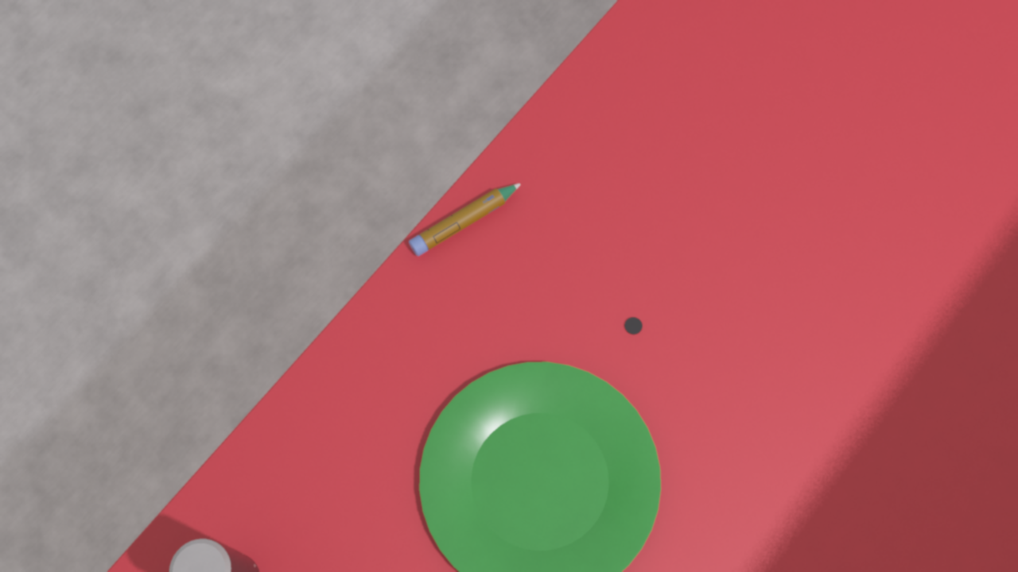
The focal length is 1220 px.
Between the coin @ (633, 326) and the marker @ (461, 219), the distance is 21 centimetres.
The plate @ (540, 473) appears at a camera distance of 120 centimetres.
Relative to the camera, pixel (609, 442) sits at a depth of 120 centimetres.
